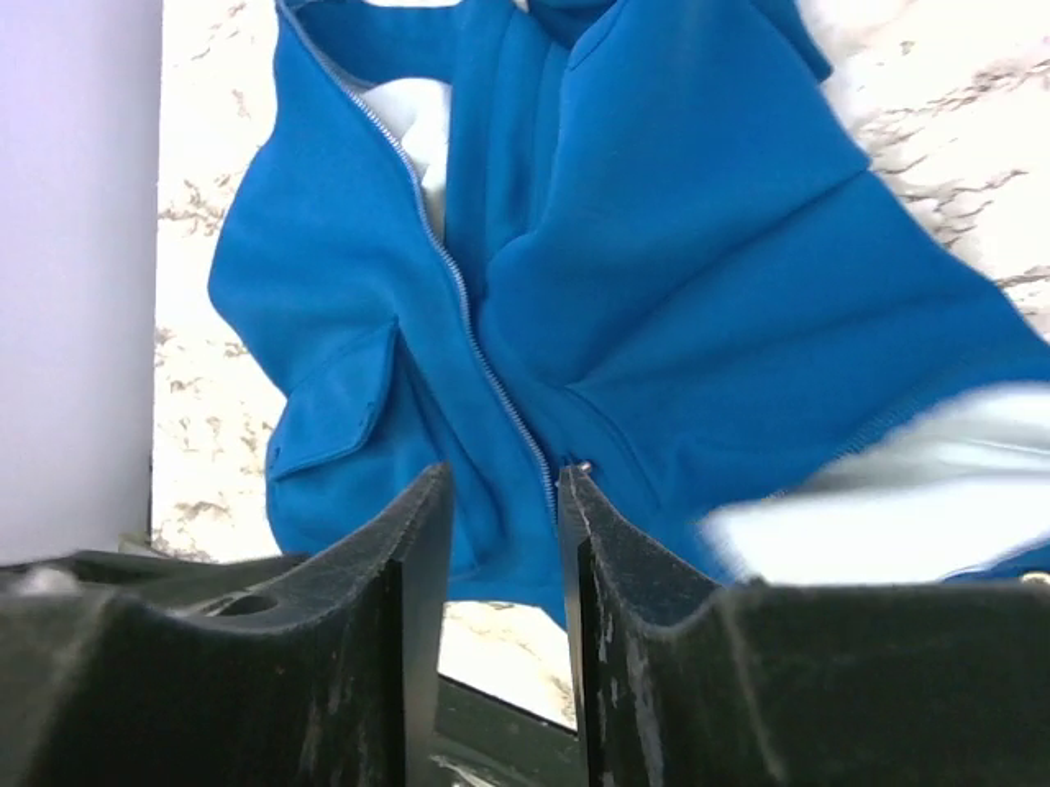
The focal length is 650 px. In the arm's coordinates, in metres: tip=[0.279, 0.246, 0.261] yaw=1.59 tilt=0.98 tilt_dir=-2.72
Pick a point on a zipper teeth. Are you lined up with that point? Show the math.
Zipper teeth: pixel (501, 392)
Going straight down, the gripper lands at: (733, 433)
Gap right in the image ~ -0.115 m
Gap up in the image ~ 0.024 m
Image right, in the arm's axes = (cos(yaw), sin(yaw)) = (cos(1.59), sin(1.59)) = (-0.019, 1.000)
Image up, in the arm's axes = (-sin(yaw), cos(yaw)) = (-1.000, -0.019)
Move = gap right * image right + gap up * image up = -0.115 * (-0.019, 1.000) + 0.024 * (-1.000, -0.019) = (-0.022, -0.115) m
New position = tip + move = (0.279, 0.246) + (-0.022, -0.115) = (0.257, 0.131) m
Length of the move = sqrt((-0.022)**2 + (-0.115)**2) = 0.117 m
Lined up (within 0.02 m)? 0.117 >= 0.02, so no
